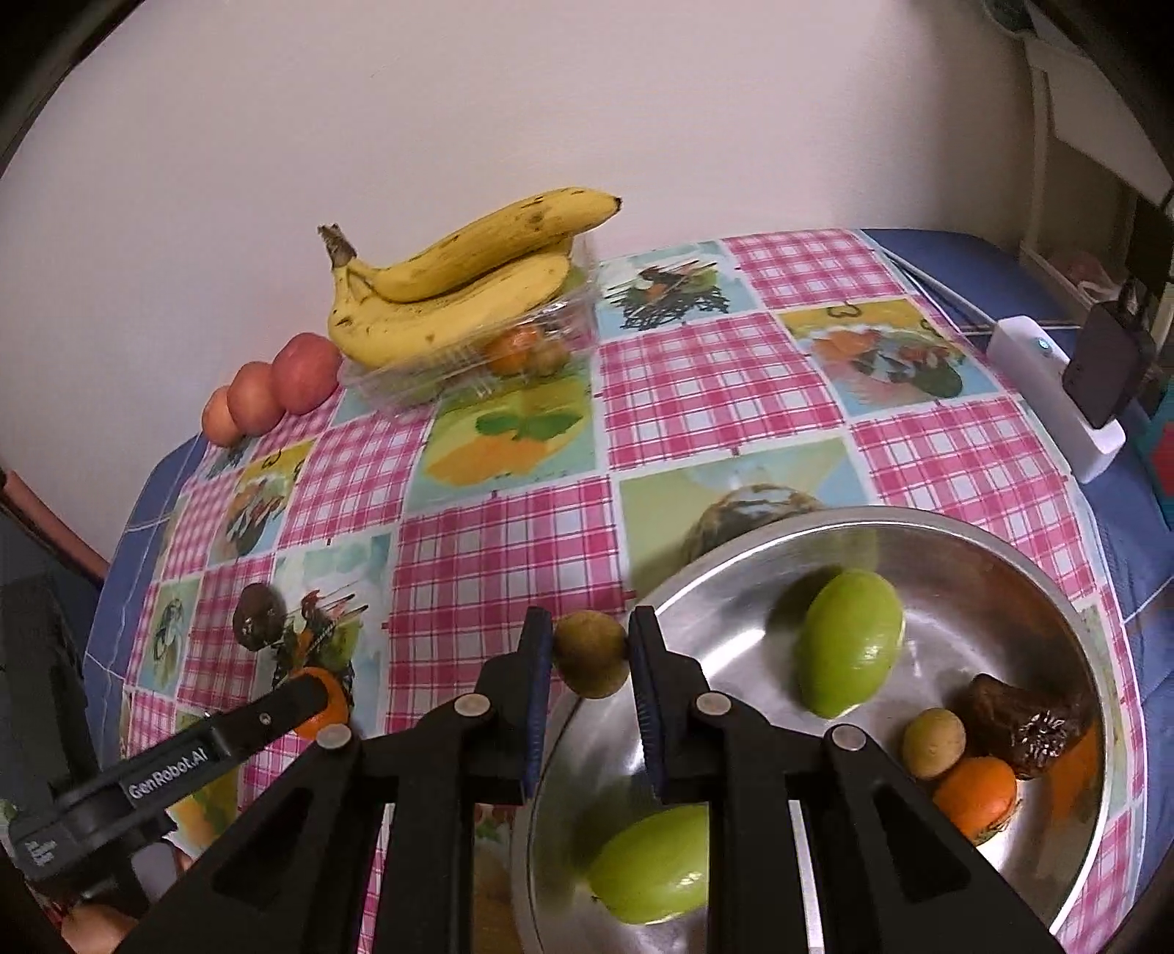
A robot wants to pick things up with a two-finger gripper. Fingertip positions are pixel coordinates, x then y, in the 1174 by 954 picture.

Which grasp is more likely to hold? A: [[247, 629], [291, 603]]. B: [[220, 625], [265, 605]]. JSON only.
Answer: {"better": "A", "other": "finger_hits_object"}

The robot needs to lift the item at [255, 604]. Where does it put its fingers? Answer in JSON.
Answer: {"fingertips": [[266, 565], [270, 677]]}

